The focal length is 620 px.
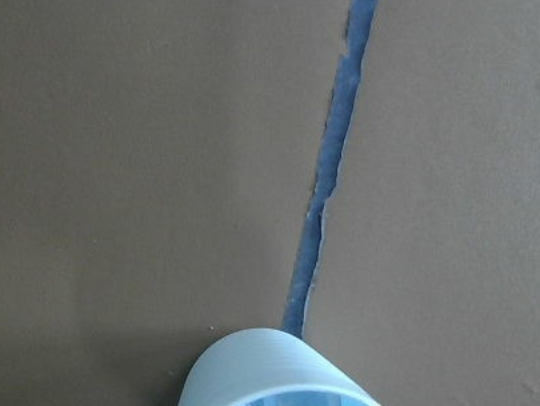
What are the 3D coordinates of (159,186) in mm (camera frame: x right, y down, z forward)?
(-41, -6, 230)

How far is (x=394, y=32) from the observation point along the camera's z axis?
237 mm

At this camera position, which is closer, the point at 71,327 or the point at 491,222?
the point at 71,327

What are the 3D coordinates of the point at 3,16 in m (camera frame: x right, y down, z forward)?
(-0.093, -0.065, 0.215)

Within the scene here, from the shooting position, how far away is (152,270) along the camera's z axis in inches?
9.15

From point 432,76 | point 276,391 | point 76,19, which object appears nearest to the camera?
point 276,391

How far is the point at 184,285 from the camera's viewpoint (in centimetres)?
23.5

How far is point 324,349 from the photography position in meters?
0.246

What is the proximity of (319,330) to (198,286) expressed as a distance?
2.01 inches

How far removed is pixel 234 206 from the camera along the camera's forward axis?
0.770 ft

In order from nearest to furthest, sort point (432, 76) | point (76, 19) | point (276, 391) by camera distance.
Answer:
point (276, 391), point (76, 19), point (432, 76)

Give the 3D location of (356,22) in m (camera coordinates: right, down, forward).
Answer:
(0.033, -0.068, 0.234)

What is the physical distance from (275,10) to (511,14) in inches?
3.68

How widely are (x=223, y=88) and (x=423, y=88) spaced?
0.254 ft

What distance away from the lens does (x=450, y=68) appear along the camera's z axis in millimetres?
242

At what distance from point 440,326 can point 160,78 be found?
0.148 metres

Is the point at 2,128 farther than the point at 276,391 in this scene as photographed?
Yes

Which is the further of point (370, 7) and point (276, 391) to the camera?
point (370, 7)

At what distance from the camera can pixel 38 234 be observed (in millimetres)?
225

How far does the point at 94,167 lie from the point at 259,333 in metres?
0.086

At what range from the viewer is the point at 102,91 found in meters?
0.223

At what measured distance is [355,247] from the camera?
24.4cm

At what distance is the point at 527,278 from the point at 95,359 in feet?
0.575
